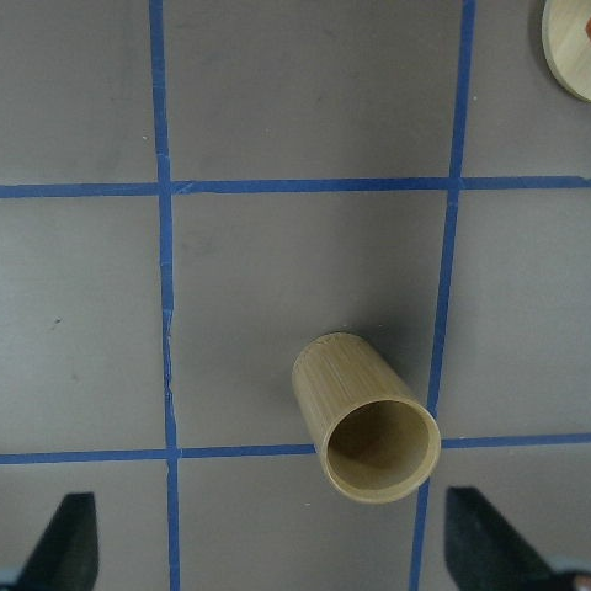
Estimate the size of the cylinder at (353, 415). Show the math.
Real span ≈ 14.2 cm
Endpoints: (302, 353), (414, 489)
Span in pixels = sqrt((414 - 302)^2 + (489 - 353)^2) = 176 px
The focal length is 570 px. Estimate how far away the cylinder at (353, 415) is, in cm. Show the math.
Distance = focal length * real span / span in pixels = 570 * 14.2 / 176 = 46.0 cm
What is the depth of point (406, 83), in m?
0.448
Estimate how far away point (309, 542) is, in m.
0.554
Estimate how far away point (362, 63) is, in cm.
44.2
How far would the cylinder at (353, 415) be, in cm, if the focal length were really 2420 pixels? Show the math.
Distance = focal length * real span / span in pixels = 2420 * 14.2 / 176 = 195.2 cm
